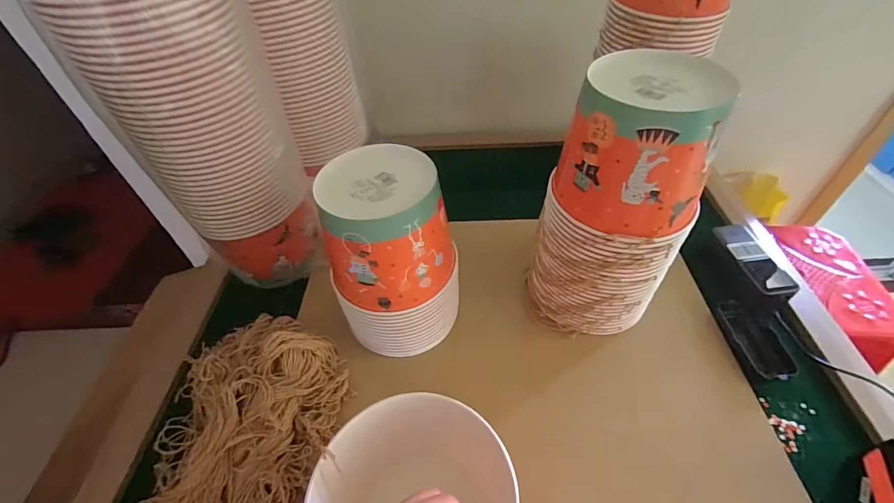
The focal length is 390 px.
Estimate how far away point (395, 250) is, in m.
0.412
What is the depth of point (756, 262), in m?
0.557
